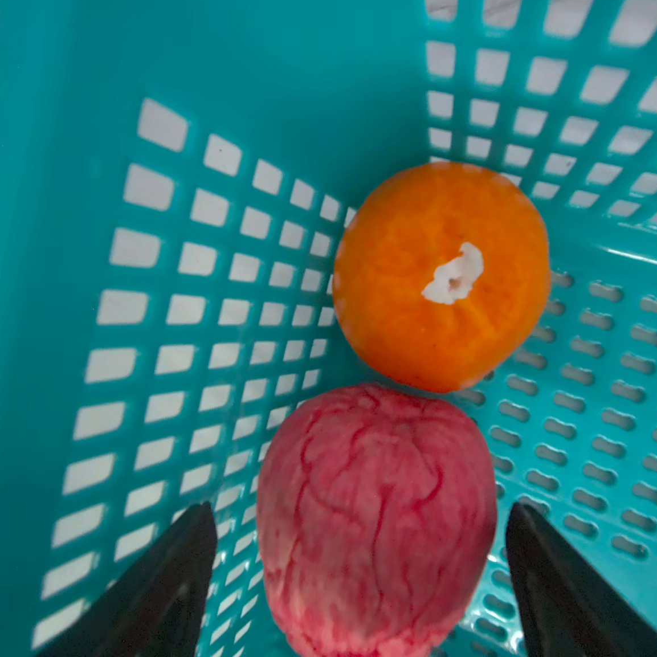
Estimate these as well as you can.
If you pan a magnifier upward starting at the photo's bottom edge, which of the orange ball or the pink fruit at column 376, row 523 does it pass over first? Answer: The pink fruit.
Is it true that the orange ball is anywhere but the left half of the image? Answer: Yes.
